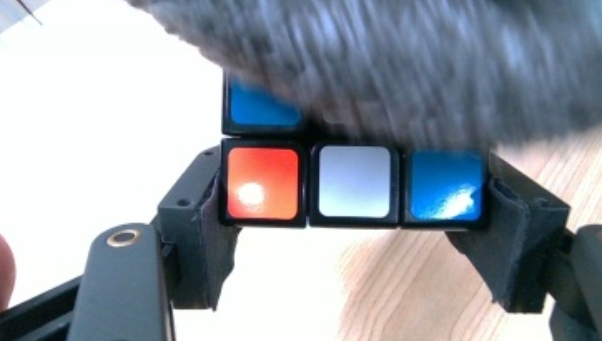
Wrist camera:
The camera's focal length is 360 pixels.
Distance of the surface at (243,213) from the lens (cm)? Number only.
8
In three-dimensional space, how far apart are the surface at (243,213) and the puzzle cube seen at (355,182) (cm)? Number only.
3
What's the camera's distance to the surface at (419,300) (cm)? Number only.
15
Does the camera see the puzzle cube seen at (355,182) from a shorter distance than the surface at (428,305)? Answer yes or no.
Yes.
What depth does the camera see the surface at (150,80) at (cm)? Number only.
28
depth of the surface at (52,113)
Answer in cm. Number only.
29
